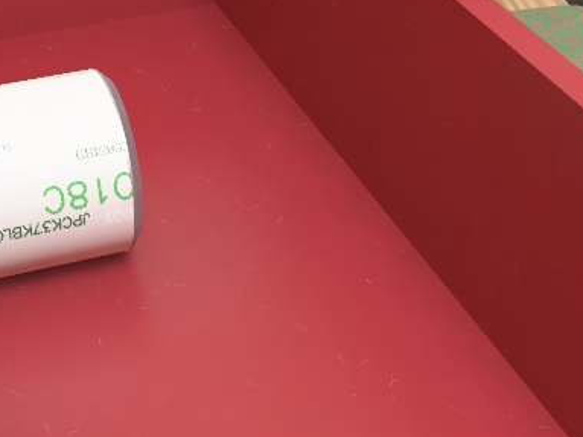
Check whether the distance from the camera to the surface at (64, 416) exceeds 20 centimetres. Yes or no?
yes

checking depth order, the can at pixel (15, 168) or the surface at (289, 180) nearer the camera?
the can at pixel (15, 168)

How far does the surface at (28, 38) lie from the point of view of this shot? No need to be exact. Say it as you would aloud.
seventy centimetres

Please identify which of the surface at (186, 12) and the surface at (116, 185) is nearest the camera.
the surface at (116, 185)

